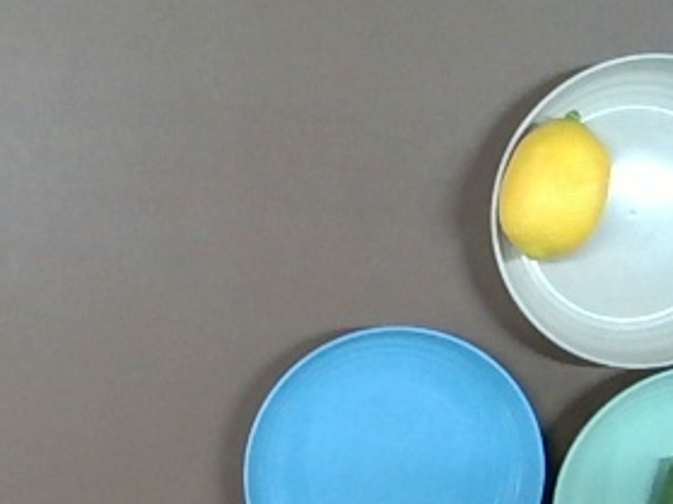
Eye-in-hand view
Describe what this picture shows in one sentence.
A whitish plate holding a lemon, an empty blue plate and a mint-green plate with a dark green object partly in view sit on a grey-brown surface.
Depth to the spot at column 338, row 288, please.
Depth: 635 millimetres.
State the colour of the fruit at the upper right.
Bright yellow
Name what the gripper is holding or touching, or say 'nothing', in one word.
Nothing
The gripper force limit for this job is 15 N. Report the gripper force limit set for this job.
15 N
